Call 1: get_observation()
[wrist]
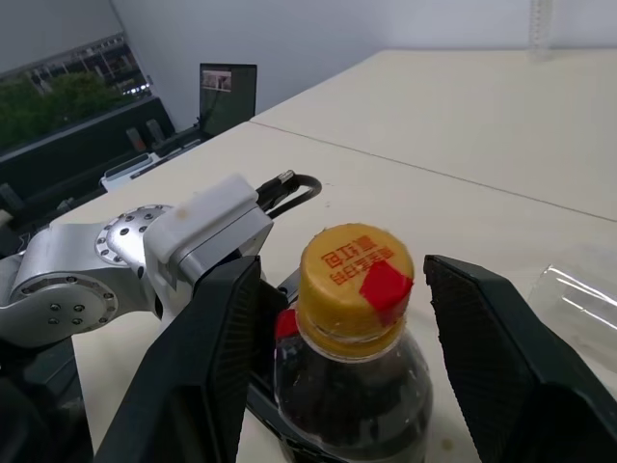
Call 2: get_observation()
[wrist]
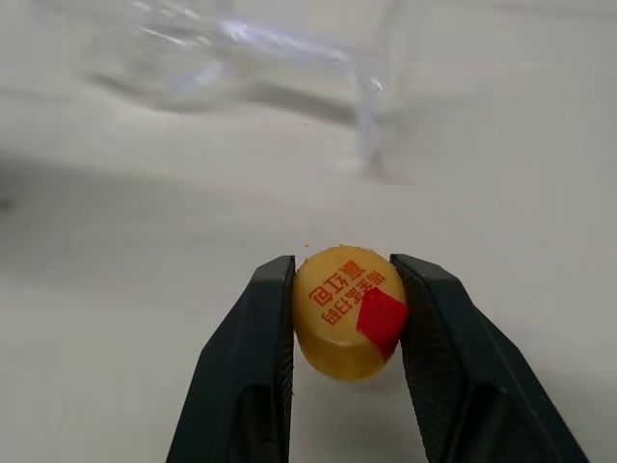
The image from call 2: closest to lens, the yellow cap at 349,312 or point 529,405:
point 529,405
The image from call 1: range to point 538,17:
52.4 cm
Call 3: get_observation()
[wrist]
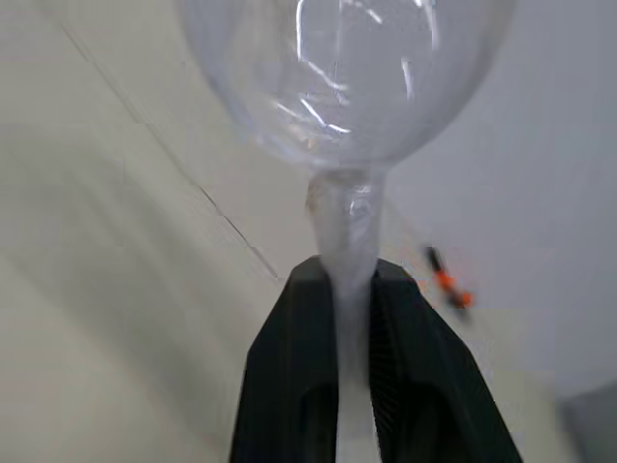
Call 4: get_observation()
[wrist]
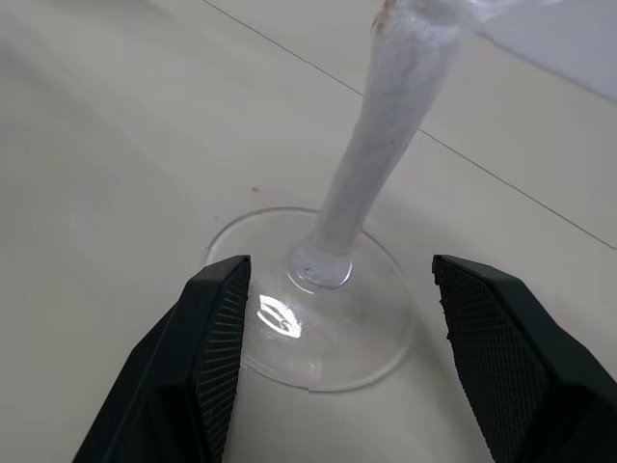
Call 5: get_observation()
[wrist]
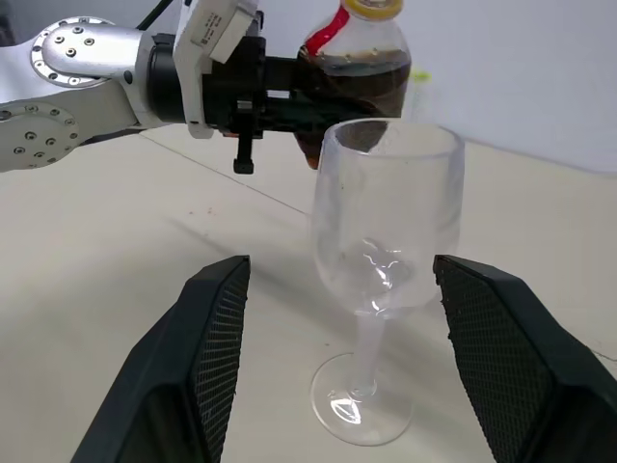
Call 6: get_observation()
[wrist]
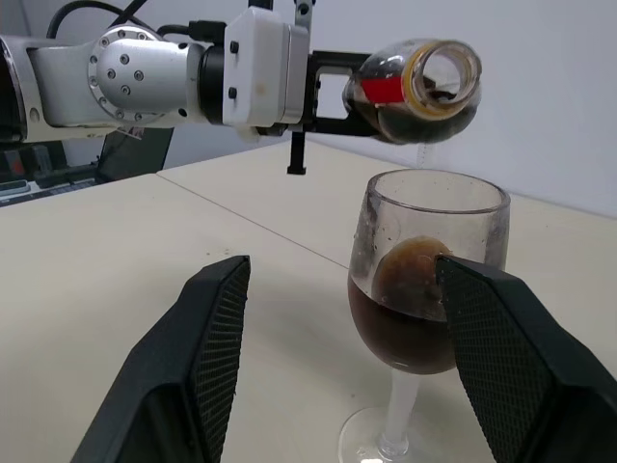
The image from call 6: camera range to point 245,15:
16.4 cm
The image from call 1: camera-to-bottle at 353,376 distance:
10.1 cm
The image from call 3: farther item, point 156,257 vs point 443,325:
point 156,257
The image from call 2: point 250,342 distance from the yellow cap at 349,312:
2.4 cm
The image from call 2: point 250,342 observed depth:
6.4 cm
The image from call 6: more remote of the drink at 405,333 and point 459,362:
the drink at 405,333
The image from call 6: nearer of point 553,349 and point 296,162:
point 553,349
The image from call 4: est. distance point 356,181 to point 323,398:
5.8 cm
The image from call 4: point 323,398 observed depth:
10.0 cm
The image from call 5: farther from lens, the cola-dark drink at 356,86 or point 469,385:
the cola-dark drink at 356,86
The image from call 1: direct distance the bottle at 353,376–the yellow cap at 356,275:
3.3 cm
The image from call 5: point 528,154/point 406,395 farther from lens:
point 528,154
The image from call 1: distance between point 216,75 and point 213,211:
92.9 cm
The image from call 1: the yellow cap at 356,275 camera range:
8.5 cm
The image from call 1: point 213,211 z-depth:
14.1 cm
